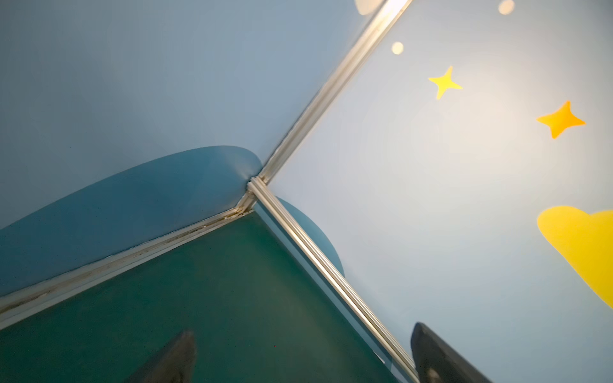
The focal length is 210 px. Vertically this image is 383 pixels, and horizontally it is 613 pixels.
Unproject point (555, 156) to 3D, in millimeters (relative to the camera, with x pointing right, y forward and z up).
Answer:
(480, 407, 99)

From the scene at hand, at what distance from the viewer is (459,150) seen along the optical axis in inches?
17.96

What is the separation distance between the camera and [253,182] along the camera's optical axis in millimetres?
584

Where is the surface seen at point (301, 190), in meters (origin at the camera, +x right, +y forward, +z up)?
(-0.001, 0.611, 0.055)

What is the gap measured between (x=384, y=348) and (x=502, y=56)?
2.143 feet

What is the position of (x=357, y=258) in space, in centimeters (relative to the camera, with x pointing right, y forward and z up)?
(15.3, 59.7, -12.2)

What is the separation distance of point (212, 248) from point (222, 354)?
19.3 cm

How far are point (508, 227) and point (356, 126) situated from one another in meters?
0.39

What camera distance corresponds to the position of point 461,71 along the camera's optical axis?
0.43 m

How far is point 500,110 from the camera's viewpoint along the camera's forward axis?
1.375 feet

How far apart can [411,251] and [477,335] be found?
249mm

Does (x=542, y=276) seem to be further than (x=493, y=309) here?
No

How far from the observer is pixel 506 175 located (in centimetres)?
43.9

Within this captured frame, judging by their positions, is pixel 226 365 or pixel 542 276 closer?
pixel 226 365

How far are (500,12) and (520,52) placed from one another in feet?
0.25

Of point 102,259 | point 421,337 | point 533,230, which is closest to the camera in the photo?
point 421,337

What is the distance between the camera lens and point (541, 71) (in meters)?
0.39

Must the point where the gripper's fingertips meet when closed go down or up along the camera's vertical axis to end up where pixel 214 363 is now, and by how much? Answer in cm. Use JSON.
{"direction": "down", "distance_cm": 17.6}

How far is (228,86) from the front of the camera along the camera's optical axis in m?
0.29

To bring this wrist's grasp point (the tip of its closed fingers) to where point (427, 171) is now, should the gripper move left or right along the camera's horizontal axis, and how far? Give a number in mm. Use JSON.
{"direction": "right", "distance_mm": 285}

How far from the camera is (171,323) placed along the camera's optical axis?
1.112 ft

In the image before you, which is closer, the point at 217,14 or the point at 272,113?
the point at 217,14

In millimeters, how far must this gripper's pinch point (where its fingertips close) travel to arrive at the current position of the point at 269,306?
419

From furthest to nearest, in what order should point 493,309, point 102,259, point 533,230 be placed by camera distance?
point 493,309 > point 533,230 > point 102,259

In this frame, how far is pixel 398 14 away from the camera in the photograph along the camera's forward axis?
0.43m

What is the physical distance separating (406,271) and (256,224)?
41.8 centimetres

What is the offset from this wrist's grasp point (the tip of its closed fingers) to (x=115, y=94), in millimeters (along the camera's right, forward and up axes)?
(-169, 102, 151)
